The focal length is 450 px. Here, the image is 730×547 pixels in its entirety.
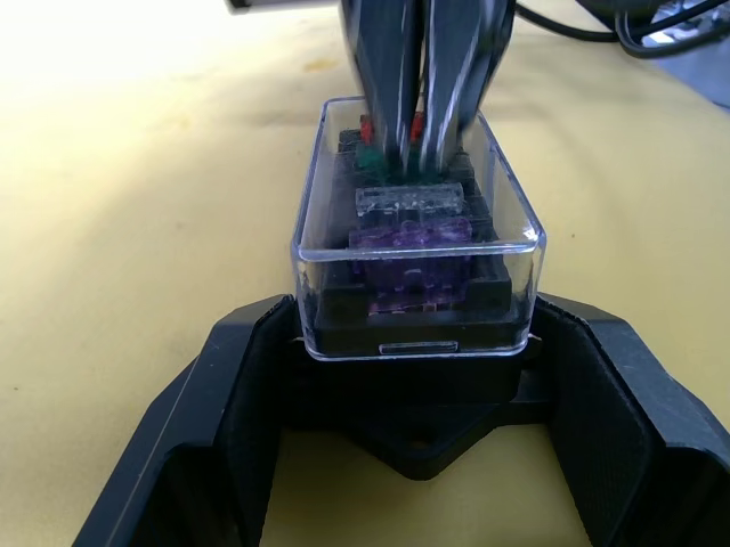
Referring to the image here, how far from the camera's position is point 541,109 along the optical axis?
0.623ft

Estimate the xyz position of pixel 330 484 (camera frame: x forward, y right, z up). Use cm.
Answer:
(8.4, -0.5, -4.0)

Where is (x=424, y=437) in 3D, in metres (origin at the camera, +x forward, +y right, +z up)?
(0.078, 0.011, -0.029)

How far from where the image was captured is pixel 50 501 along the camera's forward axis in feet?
0.269

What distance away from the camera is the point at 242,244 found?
0.133 metres

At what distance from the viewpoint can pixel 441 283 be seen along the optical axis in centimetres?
7.0

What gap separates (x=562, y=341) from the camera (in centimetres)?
7.6

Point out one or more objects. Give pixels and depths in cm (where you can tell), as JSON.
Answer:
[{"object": "black fuse box", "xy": [411, 325], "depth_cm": 7.1}, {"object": "pinkish-purple fuse", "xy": [411, 242], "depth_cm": 7.3}, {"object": "clear cover", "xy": [343, 194]}]

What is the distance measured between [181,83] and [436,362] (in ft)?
0.709

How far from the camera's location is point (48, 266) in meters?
0.130

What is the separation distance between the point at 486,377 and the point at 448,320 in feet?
0.044

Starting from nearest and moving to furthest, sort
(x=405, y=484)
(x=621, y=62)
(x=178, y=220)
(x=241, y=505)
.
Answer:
(x=241, y=505), (x=405, y=484), (x=178, y=220), (x=621, y=62)

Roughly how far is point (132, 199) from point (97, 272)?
3.6 centimetres

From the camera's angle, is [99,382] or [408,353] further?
[99,382]

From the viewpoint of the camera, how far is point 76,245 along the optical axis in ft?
0.447

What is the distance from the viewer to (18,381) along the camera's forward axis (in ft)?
0.331

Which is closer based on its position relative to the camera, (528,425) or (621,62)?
(528,425)

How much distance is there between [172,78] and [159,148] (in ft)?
0.258
